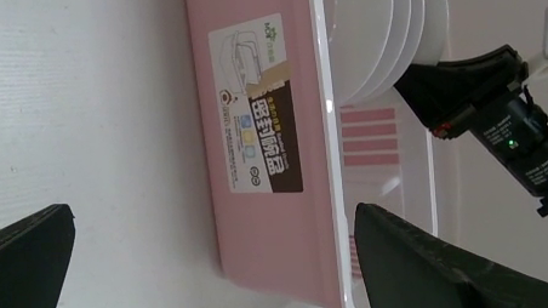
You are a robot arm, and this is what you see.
| measured depth of the plates @ (384, 10) | 366 millimetres |
| the plates @ (384, 10) L/R | right |
